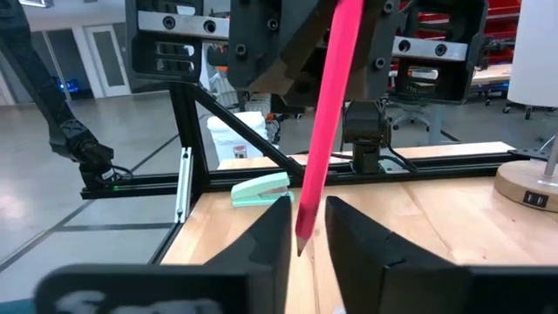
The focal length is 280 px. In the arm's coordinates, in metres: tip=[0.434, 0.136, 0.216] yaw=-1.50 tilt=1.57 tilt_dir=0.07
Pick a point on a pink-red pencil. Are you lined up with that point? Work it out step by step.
Pink-red pencil: pixel (347, 16)
Spot straight below the gripper: (307, 206)
Offset right in the image: about 0.015 m
Offset up in the image: about -0.013 m (measured in the arm's xy plane; from this camera angle, the point appears above the landing spot)
Image right, in the arm's axes = (cos(yaw), sin(yaw)) = (cos(-1.50), sin(-1.50)) = (0.071, -0.997)
Image up, in the arm's axes = (-sin(yaw), cos(yaw)) = (0.997, 0.071)
Move = offset right * image right + offset up * image up = 0.015 * (0.071, -0.997) + (-0.013) * (0.997, 0.071) = (-0.012, -0.016) m
New position = tip + move = (0.434, 0.136) + (-0.012, -0.016) = (0.422, 0.120) m
Distance to move = sqrt((-0.012)^2 + (-0.016)^2) = 0.02000 m
Lined up (within 0.02 m)? 0.02000 >= 0.02, so no
